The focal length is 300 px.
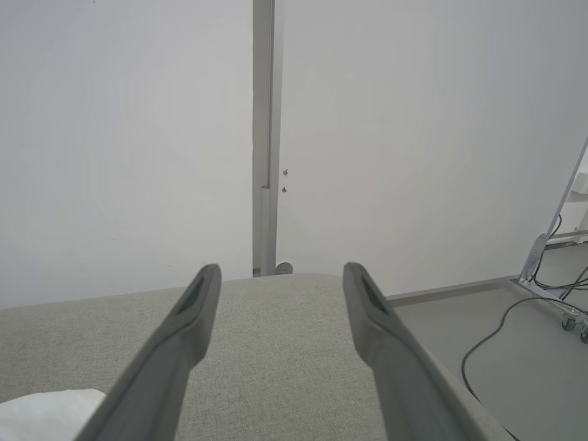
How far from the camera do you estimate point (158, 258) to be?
1.843 feet

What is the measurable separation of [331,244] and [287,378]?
0.49m

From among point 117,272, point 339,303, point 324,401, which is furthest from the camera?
point 117,272

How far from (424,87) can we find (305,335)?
597mm

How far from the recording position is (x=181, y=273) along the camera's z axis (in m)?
0.59

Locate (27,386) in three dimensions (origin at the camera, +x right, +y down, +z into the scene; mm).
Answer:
(-238, 149, 245)

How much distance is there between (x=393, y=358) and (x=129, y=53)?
514mm

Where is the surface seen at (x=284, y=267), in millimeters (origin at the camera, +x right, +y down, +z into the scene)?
(-25, 118, 744)

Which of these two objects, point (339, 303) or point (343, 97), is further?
point (343, 97)

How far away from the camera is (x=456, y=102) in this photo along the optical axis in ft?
2.35

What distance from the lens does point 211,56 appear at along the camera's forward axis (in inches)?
17.89

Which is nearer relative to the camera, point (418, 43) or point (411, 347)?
point (411, 347)

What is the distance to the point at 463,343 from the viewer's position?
0.92m

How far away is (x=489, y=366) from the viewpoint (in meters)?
0.85

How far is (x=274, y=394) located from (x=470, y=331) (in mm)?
923

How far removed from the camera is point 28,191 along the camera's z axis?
1.444 feet

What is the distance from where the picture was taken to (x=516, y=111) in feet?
2.58

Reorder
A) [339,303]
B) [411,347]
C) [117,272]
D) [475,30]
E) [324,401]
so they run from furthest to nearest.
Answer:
[475,30] → [117,272] → [339,303] → [324,401] → [411,347]

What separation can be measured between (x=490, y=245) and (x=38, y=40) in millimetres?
1185

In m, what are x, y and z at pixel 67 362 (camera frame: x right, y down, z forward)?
(-0.224, 0.140, 0.277)

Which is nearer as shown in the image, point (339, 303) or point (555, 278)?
point (339, 303)

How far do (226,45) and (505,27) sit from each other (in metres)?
0.64

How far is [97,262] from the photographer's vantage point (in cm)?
52.5
